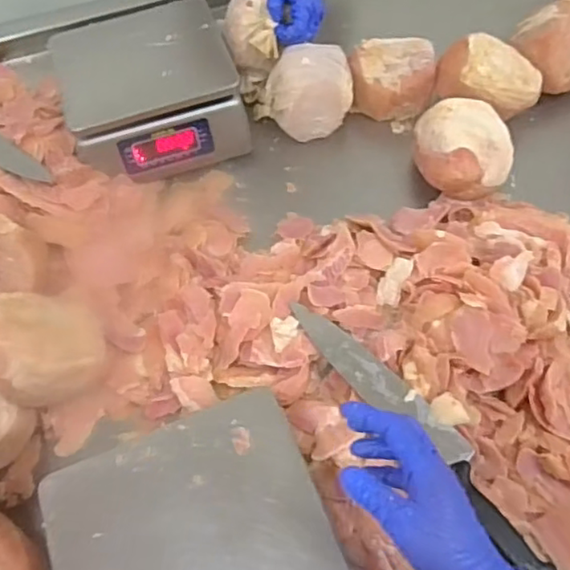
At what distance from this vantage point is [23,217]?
744 millimetres

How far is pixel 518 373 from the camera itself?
2.089 feet

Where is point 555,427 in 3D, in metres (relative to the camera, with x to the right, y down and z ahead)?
(0.269, 0.142, 0.620)

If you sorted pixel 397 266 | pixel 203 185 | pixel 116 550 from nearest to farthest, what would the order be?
pixel 116 550 < pixel 397 266 < pixel 203 185

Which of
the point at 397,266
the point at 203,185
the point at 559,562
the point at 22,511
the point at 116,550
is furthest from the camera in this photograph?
the point at 203,185

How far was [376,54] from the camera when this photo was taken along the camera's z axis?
0.87 m

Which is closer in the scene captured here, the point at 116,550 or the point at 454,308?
the point at 116,550

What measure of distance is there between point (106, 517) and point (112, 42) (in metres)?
0.61

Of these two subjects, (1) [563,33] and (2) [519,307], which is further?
(1) [563,33]

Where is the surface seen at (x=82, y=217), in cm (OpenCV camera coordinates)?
(-24.9, -8.2, 76.0)

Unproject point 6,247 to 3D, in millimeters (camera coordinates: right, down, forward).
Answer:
(-300, -40, 669)

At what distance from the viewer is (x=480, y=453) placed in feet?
2.07

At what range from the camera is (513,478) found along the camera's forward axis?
0.61 meters

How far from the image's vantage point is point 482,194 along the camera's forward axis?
80.0 cm

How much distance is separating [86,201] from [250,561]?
1.550 ft

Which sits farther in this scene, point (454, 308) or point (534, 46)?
point (534, 46)

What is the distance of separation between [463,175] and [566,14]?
30.2cm

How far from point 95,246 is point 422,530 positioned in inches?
20.04

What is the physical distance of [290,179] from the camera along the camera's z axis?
2.809ft

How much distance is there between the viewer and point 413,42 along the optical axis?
88.0 cm

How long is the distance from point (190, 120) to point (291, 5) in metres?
0.21

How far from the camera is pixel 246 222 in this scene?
812 millimetres

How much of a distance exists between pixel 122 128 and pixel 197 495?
0.48 metres
